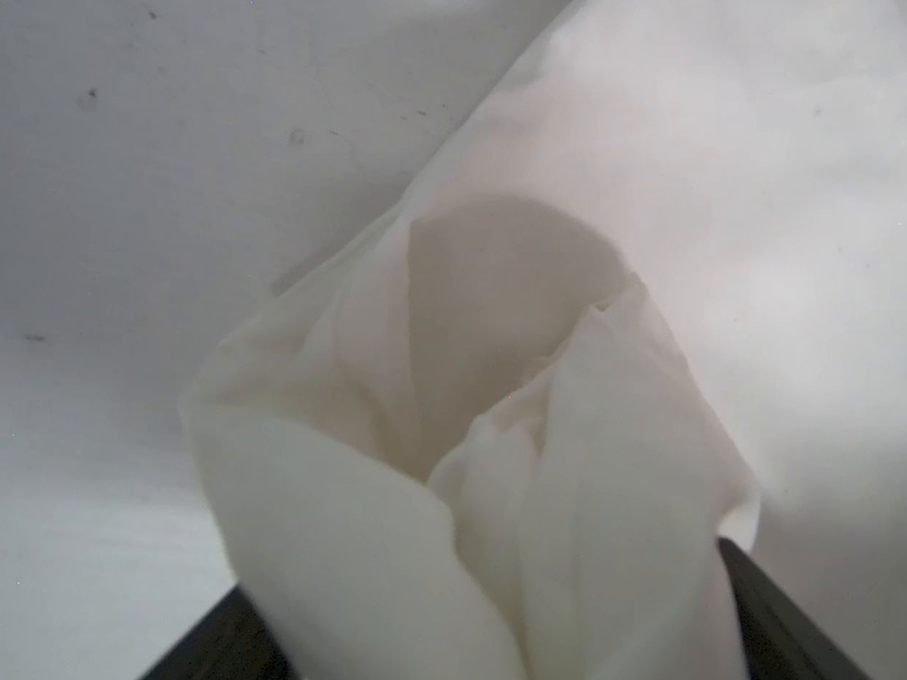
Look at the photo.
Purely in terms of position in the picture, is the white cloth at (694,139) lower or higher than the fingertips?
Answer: In the picture, the white cloth at (694,139) appears higher than the fingertips.
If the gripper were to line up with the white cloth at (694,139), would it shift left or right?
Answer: It's right for the white cloth at (694,139).
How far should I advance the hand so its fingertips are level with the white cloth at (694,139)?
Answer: Still 7.0 centimetres.
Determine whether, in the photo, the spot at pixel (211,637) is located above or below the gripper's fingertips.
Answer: The spot at pixel (211,637) appears below the gripper's fingertips in the photo.
